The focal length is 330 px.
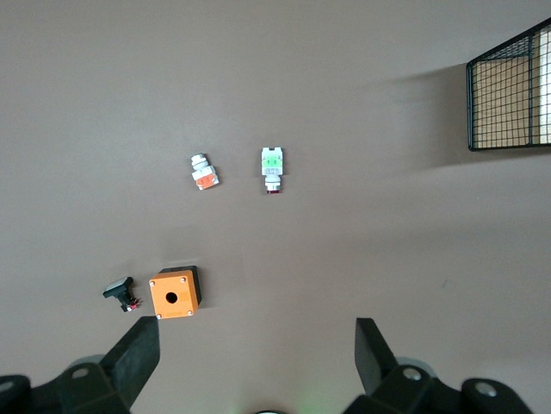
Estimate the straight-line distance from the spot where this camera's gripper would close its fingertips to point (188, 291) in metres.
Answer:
0.48

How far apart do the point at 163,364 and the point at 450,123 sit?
74.4 cm

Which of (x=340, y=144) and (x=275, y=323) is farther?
(x=275, y=323)

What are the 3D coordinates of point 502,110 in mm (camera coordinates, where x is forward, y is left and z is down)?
(579, -392, -175)

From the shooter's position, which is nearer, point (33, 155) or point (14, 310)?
point (33, 155)

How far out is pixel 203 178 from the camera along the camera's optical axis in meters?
0.61

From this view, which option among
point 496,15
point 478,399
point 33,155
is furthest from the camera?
point 33,155

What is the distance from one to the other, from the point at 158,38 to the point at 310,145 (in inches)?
13.23

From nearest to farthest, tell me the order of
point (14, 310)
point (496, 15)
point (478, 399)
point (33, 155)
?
1. point (478, 399)
2. point (496, 15)
3. point (33, 155)
4. point (14, 310)

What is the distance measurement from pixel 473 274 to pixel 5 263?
0.94 metres

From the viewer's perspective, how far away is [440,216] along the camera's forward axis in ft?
2.09

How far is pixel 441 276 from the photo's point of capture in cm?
65.3

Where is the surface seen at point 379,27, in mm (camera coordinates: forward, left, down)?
(589, -180, -326)

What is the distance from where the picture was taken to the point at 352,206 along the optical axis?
0.64 meters

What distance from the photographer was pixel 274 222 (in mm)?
646

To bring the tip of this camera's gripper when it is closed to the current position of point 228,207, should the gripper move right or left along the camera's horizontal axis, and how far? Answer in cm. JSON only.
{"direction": "left", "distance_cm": 8.5}

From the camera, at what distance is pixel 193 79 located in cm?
60.9

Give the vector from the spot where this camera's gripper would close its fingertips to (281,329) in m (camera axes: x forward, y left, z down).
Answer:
(0.514, -0.016, 0.178)

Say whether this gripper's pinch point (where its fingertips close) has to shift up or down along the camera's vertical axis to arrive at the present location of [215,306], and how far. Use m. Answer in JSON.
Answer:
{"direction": "down", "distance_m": 0.132}

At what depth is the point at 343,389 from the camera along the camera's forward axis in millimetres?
695

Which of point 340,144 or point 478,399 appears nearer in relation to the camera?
point 478,399

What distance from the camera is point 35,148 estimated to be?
24.95 inches

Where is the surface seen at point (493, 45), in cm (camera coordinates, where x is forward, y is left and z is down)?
(58.9, -38.4, -29.4)

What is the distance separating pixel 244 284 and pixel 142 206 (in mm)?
250

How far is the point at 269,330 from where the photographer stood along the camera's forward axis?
67.9 cm

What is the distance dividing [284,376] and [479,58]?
0.70 m

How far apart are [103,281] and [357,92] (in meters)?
0.62
